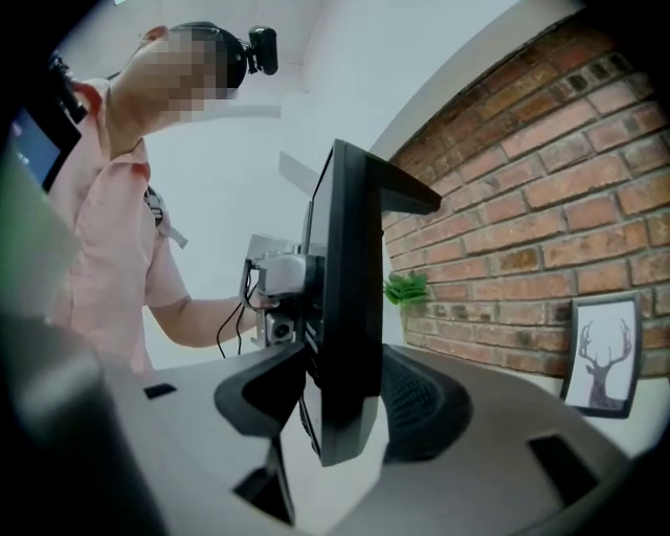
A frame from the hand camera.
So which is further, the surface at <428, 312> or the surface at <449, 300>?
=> surface at <428, 312>
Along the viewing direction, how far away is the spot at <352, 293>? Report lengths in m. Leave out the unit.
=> 0.079
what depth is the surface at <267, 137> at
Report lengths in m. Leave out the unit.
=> 0.686
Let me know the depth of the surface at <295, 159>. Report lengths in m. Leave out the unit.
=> 0.591
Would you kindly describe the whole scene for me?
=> This is a wide-angle indoor view with a person in a pink shirt on the left, wearing a device on their head, with their face blurred out. A black, flat upright object and some silver equipment with cables are in the middle. On the right are exposed bricks, some green leaves and a framed picture of an antlered deer.
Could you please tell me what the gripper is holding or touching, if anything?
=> The gripper doesn't appear to be clearly holding anything, though a black, flat object stands upright just beyond its jaws.
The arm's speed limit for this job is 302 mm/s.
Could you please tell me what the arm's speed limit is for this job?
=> It is 302 mm/s.
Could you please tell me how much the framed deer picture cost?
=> I'm sorry, but I can't tell the picture's price from a photo.
